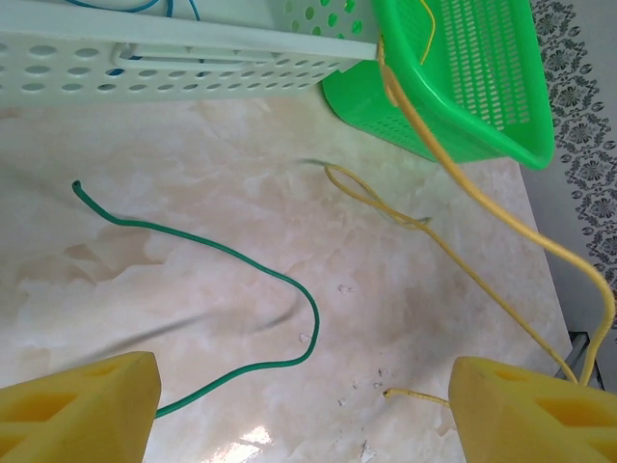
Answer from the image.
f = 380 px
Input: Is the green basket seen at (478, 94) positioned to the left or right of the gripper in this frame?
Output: right
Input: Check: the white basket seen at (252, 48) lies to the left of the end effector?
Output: yep
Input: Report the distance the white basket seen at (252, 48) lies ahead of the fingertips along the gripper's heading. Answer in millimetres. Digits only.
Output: 113
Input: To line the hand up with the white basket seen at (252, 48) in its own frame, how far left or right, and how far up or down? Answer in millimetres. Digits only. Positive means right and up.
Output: [-23, 73]
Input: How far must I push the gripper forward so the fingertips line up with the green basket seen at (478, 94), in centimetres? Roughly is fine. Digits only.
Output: 38
